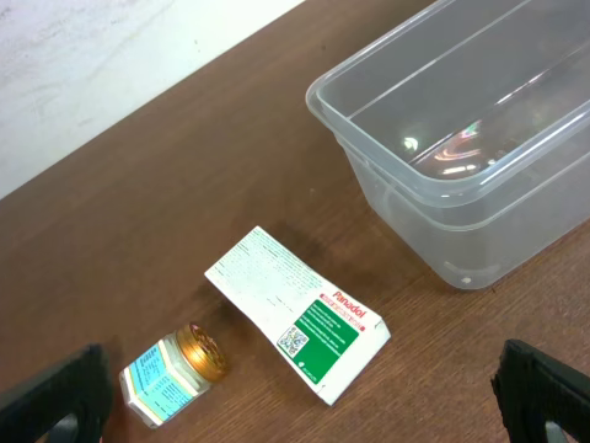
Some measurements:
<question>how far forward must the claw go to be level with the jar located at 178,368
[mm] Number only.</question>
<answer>94</answer>
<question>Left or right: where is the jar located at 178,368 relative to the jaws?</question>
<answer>left</answer>
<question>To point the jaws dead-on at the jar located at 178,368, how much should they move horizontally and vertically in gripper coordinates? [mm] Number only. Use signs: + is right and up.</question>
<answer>-72, -100</answer>
